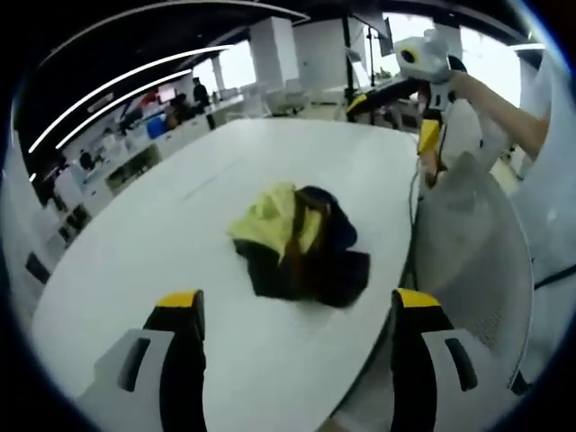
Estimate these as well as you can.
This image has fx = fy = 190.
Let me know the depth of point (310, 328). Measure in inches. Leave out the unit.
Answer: 8.5
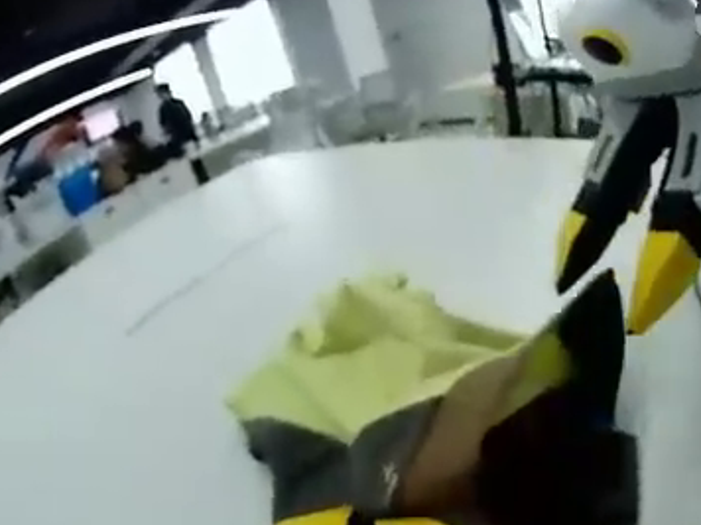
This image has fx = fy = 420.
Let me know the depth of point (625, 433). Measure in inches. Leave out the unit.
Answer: 7.1
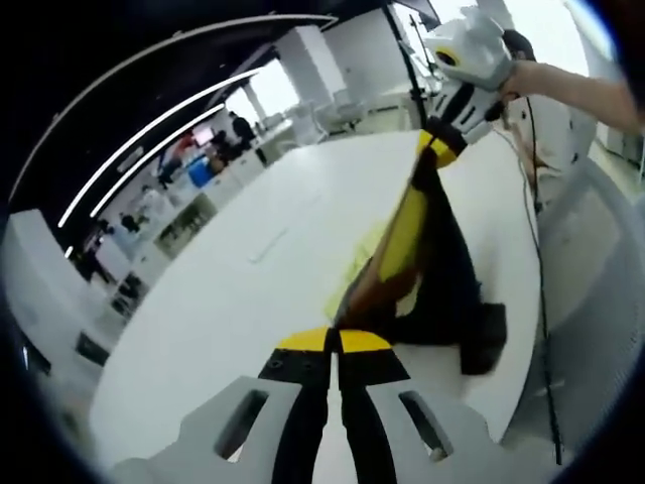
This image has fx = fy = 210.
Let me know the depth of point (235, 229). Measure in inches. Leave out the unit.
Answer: 28.5
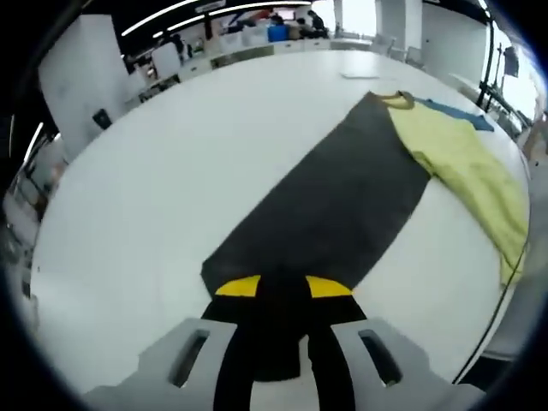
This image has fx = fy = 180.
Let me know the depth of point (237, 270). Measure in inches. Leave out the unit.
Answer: 5.2
